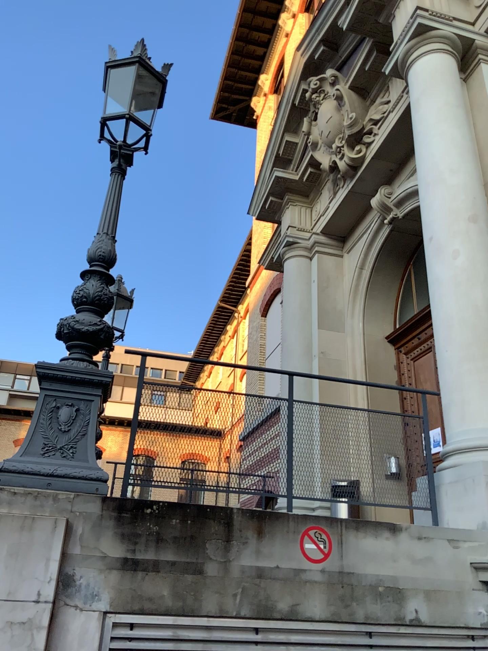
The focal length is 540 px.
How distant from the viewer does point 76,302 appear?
3.55 meters

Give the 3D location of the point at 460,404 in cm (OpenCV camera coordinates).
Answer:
(165, 65, 407)

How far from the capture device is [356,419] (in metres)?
3.87

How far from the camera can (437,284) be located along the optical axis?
4648 millimetres

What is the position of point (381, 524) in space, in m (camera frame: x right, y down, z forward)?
(0.85, 1.26, 3.29)

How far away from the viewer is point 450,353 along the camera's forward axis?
14.3 ft

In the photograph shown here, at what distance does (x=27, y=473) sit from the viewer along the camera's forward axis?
9.55ft

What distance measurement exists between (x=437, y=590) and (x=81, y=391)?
2430 mm

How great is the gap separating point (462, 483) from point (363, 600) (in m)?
1.21

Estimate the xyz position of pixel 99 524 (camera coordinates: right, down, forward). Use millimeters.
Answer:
(-757, 1079, 2828)

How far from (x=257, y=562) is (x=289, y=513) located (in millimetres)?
362

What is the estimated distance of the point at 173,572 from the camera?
9.31 ft

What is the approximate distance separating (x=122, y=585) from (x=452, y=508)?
233 centimetres

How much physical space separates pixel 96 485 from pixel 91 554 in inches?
14.2

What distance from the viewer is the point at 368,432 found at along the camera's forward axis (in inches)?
153

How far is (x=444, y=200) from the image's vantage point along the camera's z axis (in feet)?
16.0

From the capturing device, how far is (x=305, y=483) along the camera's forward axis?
3650 millimetres
